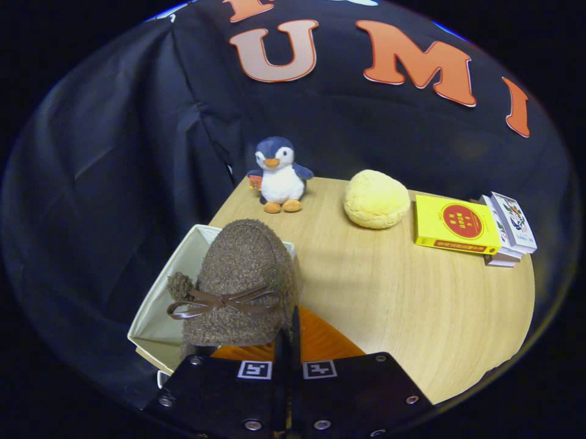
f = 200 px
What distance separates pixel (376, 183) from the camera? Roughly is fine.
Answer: Approximately 45 centimeters
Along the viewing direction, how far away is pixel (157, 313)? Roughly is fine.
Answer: Approximately 24 centimeters
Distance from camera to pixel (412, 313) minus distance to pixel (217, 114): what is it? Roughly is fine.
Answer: Approximately -42 centimeters
